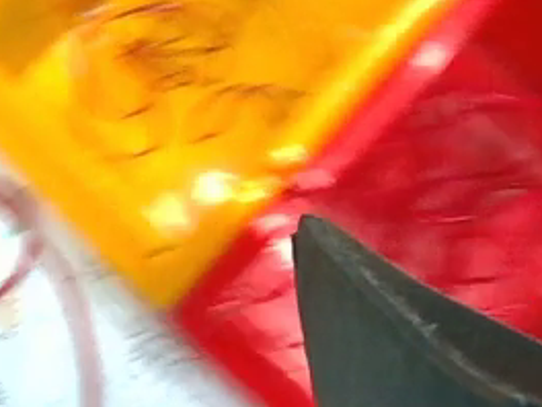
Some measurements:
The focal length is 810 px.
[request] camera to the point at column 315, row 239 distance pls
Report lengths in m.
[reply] Roughly 0.137m from the viewpoint.
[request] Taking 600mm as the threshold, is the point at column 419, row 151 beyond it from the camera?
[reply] No.
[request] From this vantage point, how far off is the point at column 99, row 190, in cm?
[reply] Approximately 27.4cm.
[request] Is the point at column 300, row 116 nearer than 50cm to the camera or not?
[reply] Yes.
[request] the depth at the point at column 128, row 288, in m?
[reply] Roughly 0.316m from the viewpoint.
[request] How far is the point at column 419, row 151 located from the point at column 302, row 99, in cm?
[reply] That's roughly 5.0cm.
